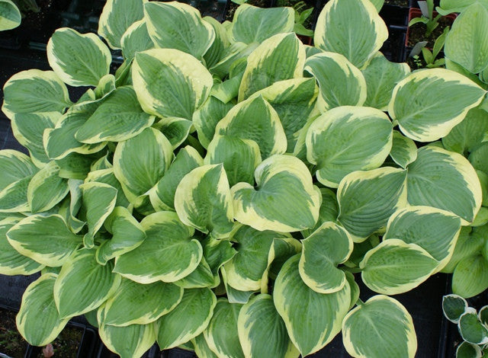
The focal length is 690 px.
### Quick one: depth of the hosta leaf at (308, 309)? (Unit: millimetres) Digits only.
1110

### What distance separates the point at (182, 209) from the camera? (Unit: millimetres) Digits only.
1122

### Report the depth value at the point at (79, 193). (Unit: millimetres) Digits only.
1193

### the depth at the point at (207, 257)? (Unit: millimetres) Digits only.
1157

